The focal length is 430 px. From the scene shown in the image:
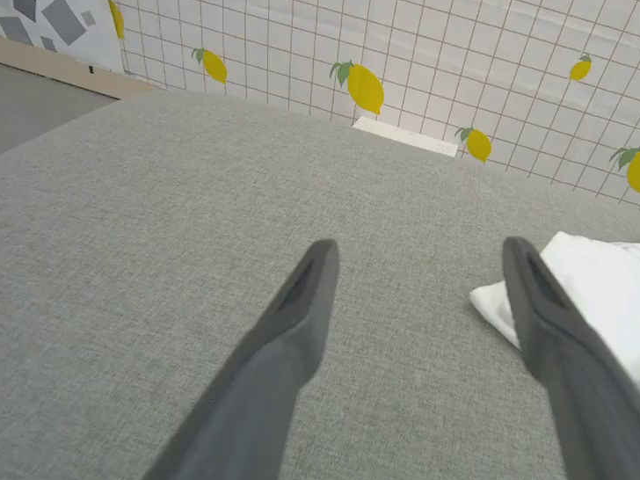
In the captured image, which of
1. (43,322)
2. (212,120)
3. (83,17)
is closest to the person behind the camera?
(43,322)

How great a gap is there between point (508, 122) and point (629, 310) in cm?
69.2

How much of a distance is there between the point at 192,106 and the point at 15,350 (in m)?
0.26

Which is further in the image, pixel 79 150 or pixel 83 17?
pixel 83 17

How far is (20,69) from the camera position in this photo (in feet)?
3.90

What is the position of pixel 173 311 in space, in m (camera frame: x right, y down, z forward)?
(-0.065, 0.032, 0.211)

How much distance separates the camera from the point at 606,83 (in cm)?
67.1

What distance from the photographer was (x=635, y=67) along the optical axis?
2.094ft

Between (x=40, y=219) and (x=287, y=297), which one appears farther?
(x=40, y=219)

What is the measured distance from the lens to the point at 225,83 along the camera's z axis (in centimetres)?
97.0

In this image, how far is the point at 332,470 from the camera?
0.16 m

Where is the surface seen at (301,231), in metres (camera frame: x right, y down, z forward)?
(-0.010, -0.006, 0.259)

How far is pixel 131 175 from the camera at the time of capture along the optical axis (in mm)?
299

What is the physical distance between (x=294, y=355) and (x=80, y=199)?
0.789 feet

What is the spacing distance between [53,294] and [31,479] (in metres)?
0.09

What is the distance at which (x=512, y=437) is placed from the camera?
0.551 ft

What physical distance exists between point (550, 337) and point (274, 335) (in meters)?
0.05

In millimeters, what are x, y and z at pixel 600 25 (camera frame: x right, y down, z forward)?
(466, -363, 628)

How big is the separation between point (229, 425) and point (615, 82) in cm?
85.9

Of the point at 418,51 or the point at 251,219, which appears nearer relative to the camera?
the point at 251,219

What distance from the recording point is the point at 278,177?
305 mm

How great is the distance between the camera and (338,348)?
0.650ft

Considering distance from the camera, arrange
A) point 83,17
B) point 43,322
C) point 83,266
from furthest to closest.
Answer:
point 83,17
point 83,266
point 43,322
